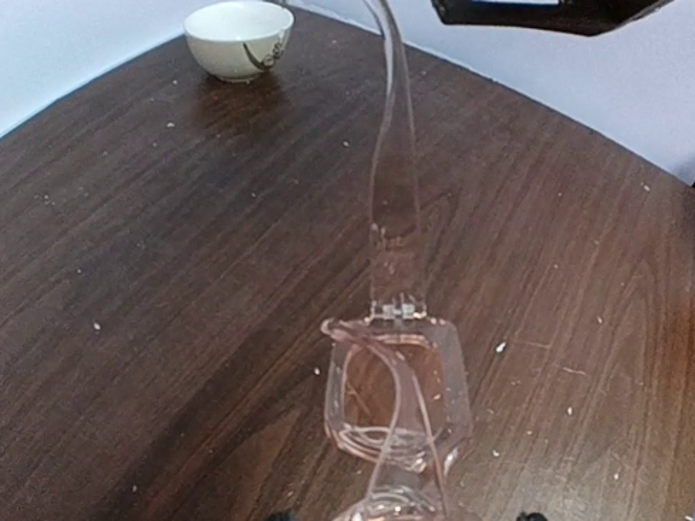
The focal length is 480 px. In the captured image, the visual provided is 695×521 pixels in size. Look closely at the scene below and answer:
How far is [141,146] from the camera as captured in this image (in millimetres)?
411

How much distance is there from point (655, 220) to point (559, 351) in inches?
8.98

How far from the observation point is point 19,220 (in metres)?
0.343

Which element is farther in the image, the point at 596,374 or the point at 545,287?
the point at 545,287

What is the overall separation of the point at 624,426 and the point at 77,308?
0.385m

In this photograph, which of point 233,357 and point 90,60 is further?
point 90,60

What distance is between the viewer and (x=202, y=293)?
12.42 inches

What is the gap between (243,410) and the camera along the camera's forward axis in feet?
0.871

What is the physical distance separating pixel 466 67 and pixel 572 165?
0.840 feet

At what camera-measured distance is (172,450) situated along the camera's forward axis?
245mm

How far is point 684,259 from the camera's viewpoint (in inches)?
15.32

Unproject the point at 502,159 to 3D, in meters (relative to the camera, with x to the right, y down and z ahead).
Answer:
(0.151, -0.101, 0.449)

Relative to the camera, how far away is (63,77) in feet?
1.552

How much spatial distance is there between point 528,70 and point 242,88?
14.76 inches

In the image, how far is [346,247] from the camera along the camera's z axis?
0.354m

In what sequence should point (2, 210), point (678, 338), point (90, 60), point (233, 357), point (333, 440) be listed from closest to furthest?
point (333, 440), point (233, 357), point (678, 338), point (2, 210), point (90, 60)

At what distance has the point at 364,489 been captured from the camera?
0.242 meters

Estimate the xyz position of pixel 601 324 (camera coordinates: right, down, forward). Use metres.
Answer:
(0.195, 0.048, 0.329)

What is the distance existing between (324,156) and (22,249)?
270 mm

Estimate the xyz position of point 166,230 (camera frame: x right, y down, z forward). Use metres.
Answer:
(-0.138, -0.024, 0.348)

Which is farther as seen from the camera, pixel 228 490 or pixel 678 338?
pixel 678 338

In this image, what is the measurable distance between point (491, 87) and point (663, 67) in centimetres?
22.4

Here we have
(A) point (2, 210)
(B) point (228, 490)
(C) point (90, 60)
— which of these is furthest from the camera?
(C) point (90, 60)
